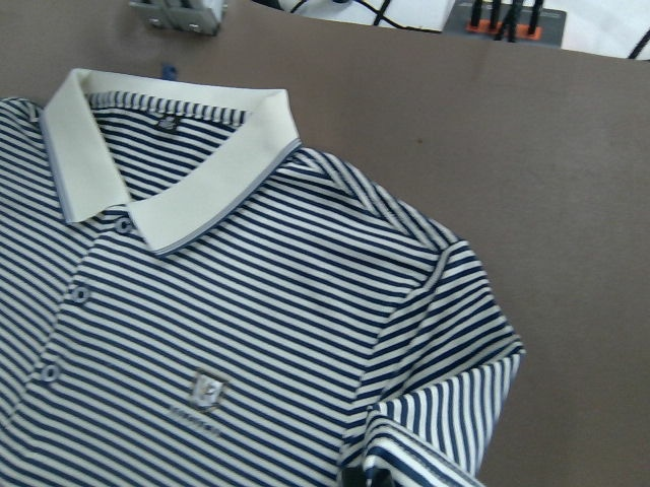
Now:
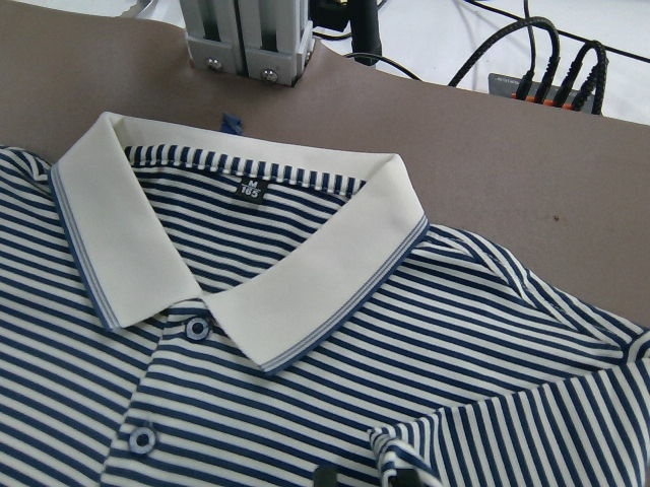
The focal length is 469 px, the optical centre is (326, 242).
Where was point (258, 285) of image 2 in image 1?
[165, 196]
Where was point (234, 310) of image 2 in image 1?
[146, 213]
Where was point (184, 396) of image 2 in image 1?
[109, 269]
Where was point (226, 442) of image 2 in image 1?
[132, 300]
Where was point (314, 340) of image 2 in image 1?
[196, 235]
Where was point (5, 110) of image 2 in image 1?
[20, 69]
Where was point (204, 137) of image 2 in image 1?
[142, 83]
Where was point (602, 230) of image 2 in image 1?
[458, 151]
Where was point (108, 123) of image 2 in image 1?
[75, 77]
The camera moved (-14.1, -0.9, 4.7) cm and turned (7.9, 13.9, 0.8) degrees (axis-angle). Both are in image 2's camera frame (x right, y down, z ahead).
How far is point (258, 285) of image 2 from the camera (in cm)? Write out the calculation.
In image 1: (165, 196)
Lens distortion: small
Without the rotation = (165, 196) rotated by (-7.9, -13.9, -0.8) degrees = (24, 263)
Parallax in x = 24 − 258 = -234 px
Pixels from centre = 24 − 326 = -302 px
Depth = (focal length × move right − pixels from centre × move ahead) ÷ parallax = (469 × (-14.1) − (-302) × 4.7) ÷ (-234) = (-6612.9 − (-1419.4)) ÷ (-234) = -5193.5 ÷ (-234) = 22.2 cm
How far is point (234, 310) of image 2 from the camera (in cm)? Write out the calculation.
In image 1: (146, 213)
Lens distortion: small
Without the rotation = (146, 213) rotated by (-7.9, -13.9, -0.8) degrees = (-2, 282)
Parallax in x = -2 − 234 = -236 px
Pixels from centre = -2 − 326 = -328 px
Depth = (focal length × move right − pixels from centre × move ahead) ÷ parallax = (469 × (-14.1) − (-328) × 4.7) ÷ (-236) = (-6612.9 − (-1541.6)) ÷ (-236) = -5071.3 ÷ (-236) = 21.5 cm
